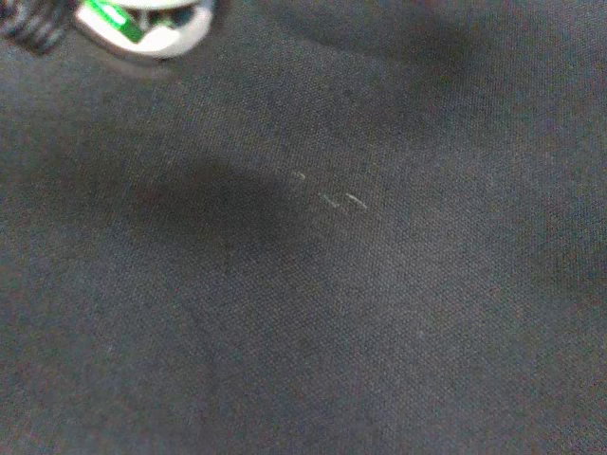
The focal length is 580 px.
| viewer distance to the surface at [465, 380] | 12.0 centimetres |
| depth at the surface at [360, 276] | 12.9 centimetres |
| the surface at [360, 276] distance from the surface at [158, 428] | 5.2 centimetres |
| the surface at [193, 360] distance from lens | 11.8 centimetres |
| the surface at [236, 253] depth value | 13.0 centimetres |
| camera-nearest of the surface at [176, 100] and the surface at [495, 371] | the surface at [495, 371] |
| the surface at [158, 428] distance from lens | 11.2 centimetres |
